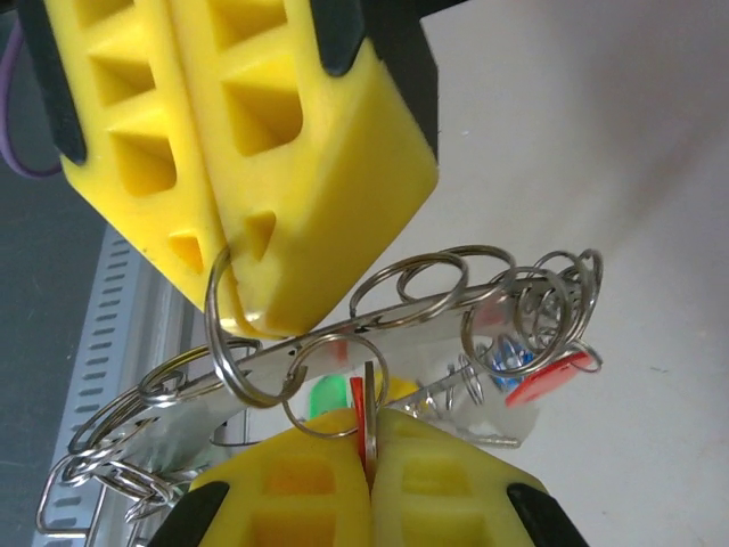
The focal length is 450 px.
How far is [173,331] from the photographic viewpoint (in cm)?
30.6

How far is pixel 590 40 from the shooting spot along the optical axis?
34.2cm

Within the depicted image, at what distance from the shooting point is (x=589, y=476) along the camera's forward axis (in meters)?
0.21

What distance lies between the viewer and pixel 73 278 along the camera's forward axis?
35.0 cm

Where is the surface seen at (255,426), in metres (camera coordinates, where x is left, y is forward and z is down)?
(0.063, 0.262, 0.090)

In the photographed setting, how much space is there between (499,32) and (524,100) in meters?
0.08

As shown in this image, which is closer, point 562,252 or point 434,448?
point 434,448

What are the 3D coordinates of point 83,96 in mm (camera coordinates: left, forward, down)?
(41, 65, -26)

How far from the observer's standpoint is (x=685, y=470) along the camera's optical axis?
20.6 cm

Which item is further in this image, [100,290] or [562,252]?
[100,290]

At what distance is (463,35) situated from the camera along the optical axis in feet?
1.24

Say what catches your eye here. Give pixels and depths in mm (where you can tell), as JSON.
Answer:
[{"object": "keys", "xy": [547, 382], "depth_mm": 235}, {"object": "keyring", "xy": [452, 298]}]

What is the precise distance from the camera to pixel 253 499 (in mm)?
60

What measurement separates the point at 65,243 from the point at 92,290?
6.6 centimetres

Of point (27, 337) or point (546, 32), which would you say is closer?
point (27, 337)

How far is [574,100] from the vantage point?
12.53 inches

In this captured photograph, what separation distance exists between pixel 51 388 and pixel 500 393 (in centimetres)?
30.0

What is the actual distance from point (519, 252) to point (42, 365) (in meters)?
0.34
